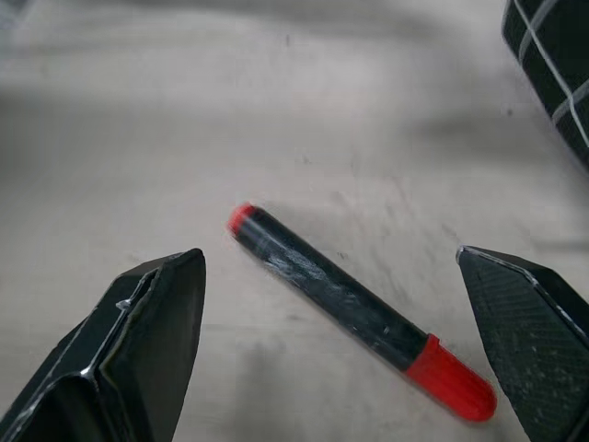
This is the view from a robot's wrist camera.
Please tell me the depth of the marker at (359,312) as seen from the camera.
13.4 centimetres from the camera.
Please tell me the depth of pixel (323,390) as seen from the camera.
13.1 centimetres from the camera.
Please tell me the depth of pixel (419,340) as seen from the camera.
12.7 centimetres from the camera.
